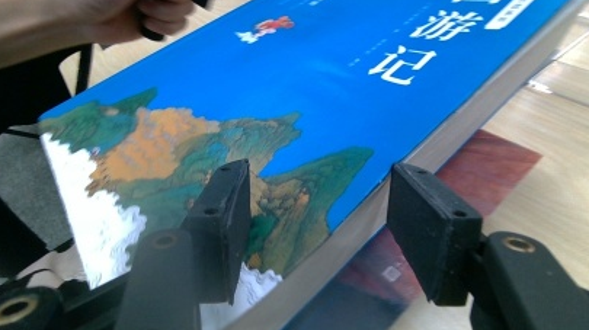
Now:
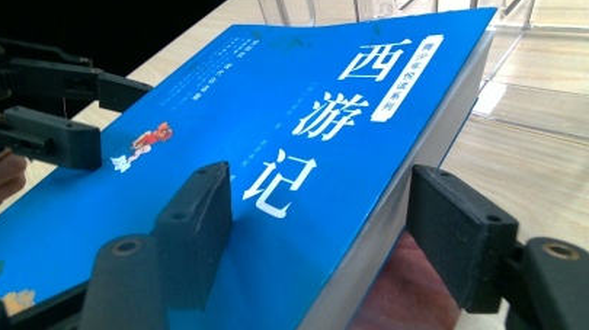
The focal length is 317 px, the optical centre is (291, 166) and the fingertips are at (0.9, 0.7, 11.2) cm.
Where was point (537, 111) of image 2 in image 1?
out of view
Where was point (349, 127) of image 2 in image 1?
[465, 33]
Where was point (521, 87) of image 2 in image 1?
[583, 71]
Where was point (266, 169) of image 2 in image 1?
[388, 57]
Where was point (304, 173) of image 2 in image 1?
[424, 60]
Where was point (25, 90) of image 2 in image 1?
out of view
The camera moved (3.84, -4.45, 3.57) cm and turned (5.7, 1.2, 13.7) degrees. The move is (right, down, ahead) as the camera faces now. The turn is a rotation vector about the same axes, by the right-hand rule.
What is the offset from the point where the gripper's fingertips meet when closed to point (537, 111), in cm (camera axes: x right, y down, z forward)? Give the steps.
Same point in image 1: out of view, so can't triangulate
Estimated depth ≈ 21.5 cm
Right of the camera = (x − centre x) × depth ÷ focal length = (537 − 291) × 21.5 ÷ 317 = 16.7 cm
Down from the camera = (y − centre y) × depth ÷ focal length = (111 − 166) × 21.5 ÷ 317 = -3.7 cm
From the fingertips = (right, down, depth) − fingertips = (16.7, -3.7, 21.5) − (0.9, 0.7, 11.2) = (15.8, -4.4, 10.3) cm
If I closed now, would that point be between the fingertips? no
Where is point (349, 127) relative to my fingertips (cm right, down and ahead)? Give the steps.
Same point in image 1: (465, 33)
Lens distortion: small
Without the rotation = (465, 33) rotated by (-5.7, -1.2, -13.7) degrees = (419, 35)
Shift in y = 35 − 127 = -92 px
Pixels from centre = 35 − 166 = -131 px
Depth = (focal length × move down − pixels from centre × move ahead) ÷ shift = (317 × (-4.45) − (-131) × 3.57) ÷ (-92) = (-1410.65 − (-467.67)) ÷ (-92) = -942.98 ÷ (-92) = 10.2 cm
Right of the camera = (x − centre x) × depth ÷ focal length = (349 − 291) × 10.2 ÷ 317 = 1.9 cm
Down from the camera = (y − centre y) × depth ÷ focal length = (127 − 166) × 10.2 ÷ 317 = -1.3 cm
From the fingertips = (right, down, depth) − fingertips = (1.9, -1.3, 10.2) − (0.9, 0.7, 11.2) = (1.0, -2.0, -1.0) cm
If I closed now, would that point be between the fingertips? no
